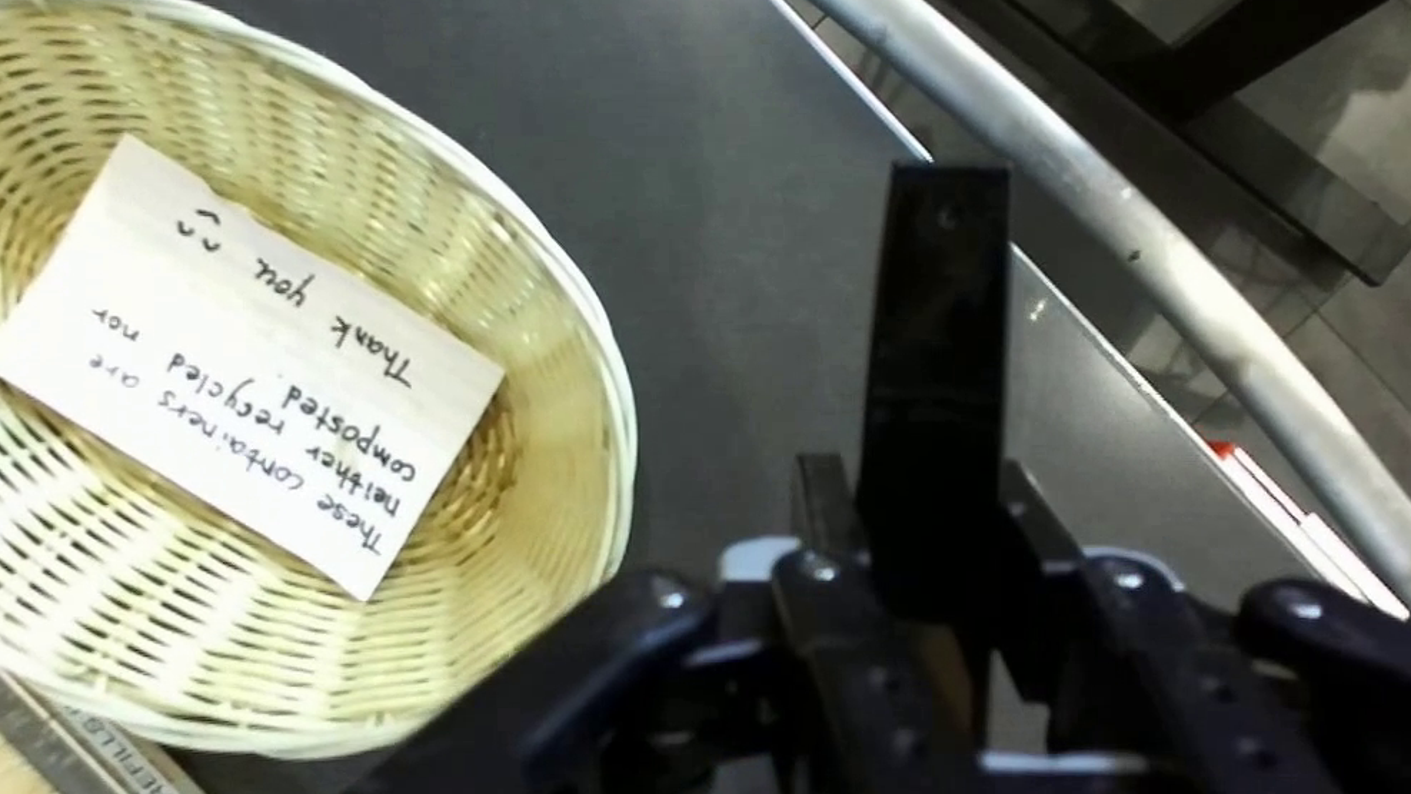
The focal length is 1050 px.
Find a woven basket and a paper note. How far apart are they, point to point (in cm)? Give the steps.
Woven basket: at (69, 567), depth ≈ 27.6 cm
Paper note: at (202, 341), depth ≈ 29.7 cm
Difference across the image ≈ 6.6 cm
Depth difference = 29.7 − 27.6 = 2.1 cm
Straight-line distance = √(difference across the image² + depth difference²) = √(6.6² + 2.1²) = 6.9 cm
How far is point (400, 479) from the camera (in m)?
0.29
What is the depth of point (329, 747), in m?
0.25
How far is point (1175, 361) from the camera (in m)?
1.20
